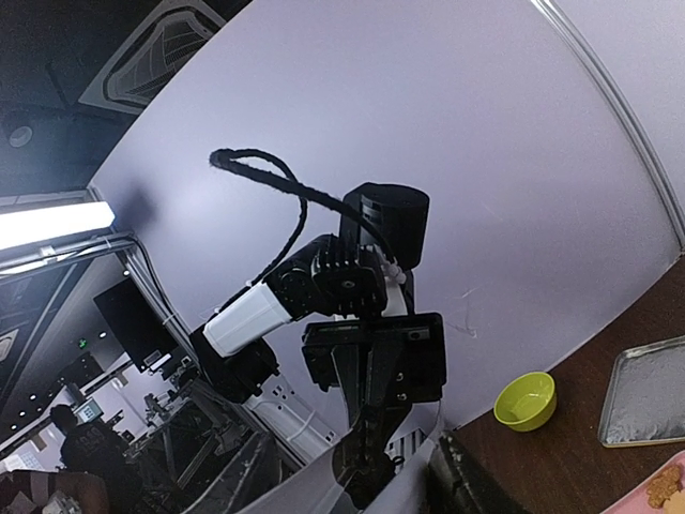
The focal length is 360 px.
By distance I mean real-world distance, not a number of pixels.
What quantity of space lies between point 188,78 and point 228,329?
55.4cm

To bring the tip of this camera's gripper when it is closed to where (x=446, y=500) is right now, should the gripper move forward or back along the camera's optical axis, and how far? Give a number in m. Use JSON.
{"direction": "back", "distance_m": 0.027}

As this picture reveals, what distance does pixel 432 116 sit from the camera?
0.602m

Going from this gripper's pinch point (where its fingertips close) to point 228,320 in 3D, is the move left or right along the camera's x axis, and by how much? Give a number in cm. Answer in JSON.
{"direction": "left", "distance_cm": 15.0}

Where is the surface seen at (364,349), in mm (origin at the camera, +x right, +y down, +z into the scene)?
(11, 63, 236)

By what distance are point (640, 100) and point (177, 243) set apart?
97.6cm

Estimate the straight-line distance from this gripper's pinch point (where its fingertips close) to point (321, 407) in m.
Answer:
0.707

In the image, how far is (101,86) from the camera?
6.028 ft

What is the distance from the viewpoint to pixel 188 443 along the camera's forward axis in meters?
3.073

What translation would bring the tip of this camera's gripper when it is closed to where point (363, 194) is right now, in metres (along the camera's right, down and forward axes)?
(0.011, -0.102, 0.197)

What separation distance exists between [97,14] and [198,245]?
6.928 feet

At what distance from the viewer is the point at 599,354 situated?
518mm

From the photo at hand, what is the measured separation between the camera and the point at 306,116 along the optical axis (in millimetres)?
639

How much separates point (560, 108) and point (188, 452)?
381.5cm

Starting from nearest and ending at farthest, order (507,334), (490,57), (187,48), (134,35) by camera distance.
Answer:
(490,57) → (507,334) → (134,35) → (187,48)

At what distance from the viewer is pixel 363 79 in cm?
60.9

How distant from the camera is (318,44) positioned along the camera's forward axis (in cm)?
60.8

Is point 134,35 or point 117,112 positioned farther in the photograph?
point 117,112

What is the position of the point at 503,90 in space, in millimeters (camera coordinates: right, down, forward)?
(283, -297, 573)

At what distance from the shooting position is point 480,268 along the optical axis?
2.104ft

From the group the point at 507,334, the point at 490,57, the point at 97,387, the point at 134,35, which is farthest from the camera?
the point at 97,387

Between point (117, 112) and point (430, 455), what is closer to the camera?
point (430, 455)

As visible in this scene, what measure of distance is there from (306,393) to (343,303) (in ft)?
1.924

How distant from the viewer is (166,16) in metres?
1.780

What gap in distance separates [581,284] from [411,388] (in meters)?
0.555

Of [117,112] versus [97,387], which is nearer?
[117,112]

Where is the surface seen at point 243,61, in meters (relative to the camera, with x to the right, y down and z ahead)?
(-0.209, -0.385, 0.638)
